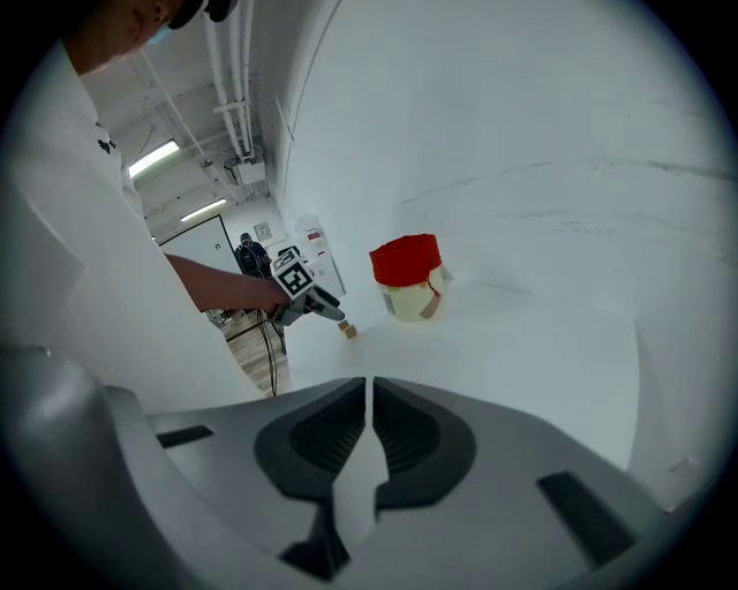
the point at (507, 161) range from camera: 11 in.
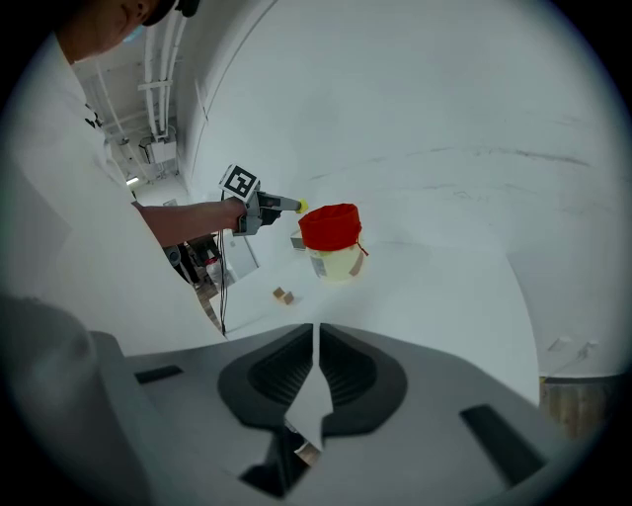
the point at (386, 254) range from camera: 19 in.
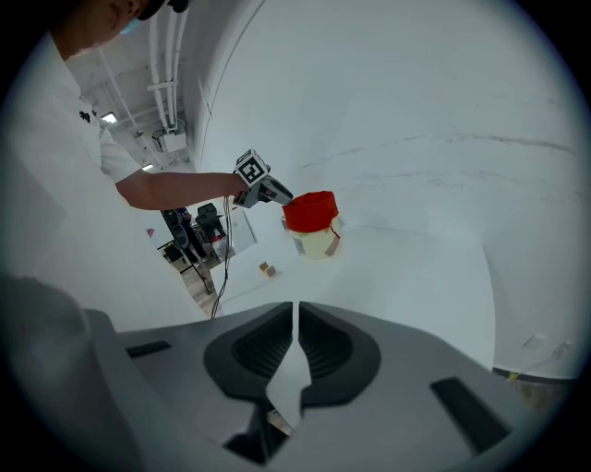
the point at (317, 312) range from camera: 3 in.
